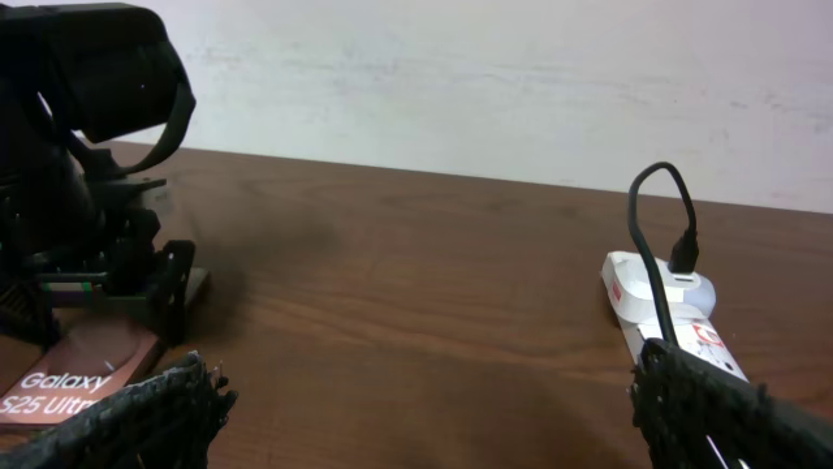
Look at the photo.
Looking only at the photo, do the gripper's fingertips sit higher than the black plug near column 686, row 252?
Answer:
No
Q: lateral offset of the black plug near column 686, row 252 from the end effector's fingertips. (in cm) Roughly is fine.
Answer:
21 centimeters to the right
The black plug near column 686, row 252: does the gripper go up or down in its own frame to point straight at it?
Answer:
Down
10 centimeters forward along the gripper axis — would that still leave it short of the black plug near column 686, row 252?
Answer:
Yes
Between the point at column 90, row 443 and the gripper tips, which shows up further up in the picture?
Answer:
The gripper tips
